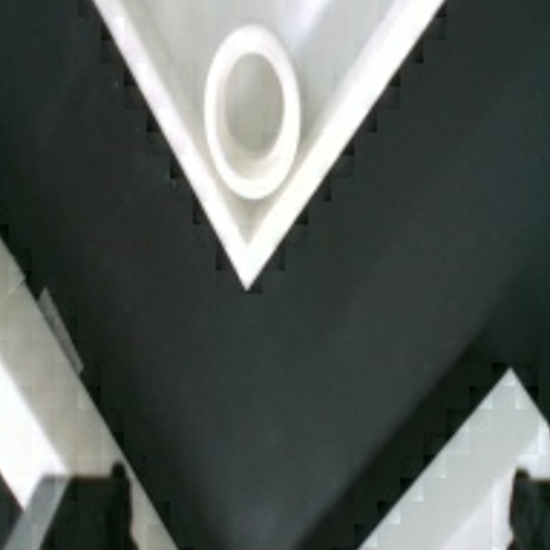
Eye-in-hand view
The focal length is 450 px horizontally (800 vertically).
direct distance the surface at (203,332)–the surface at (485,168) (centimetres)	14.0
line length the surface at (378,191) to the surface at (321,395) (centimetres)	6.3
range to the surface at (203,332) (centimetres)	21.8
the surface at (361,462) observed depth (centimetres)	22.9
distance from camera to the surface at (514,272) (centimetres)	21.9
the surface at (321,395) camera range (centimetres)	22.5
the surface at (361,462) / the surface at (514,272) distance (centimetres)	9.1
